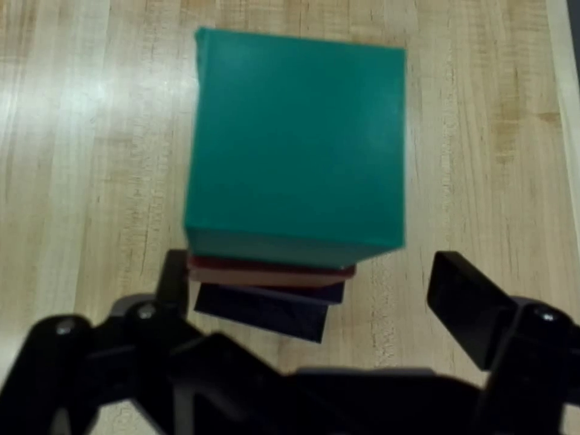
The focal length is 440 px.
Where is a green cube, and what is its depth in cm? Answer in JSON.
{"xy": [296, 139], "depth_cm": 9.2}
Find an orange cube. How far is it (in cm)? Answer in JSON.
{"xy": [264, 277], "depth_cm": 14.4}
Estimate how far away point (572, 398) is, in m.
0.11
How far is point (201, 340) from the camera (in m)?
0.10
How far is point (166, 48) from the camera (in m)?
0.33
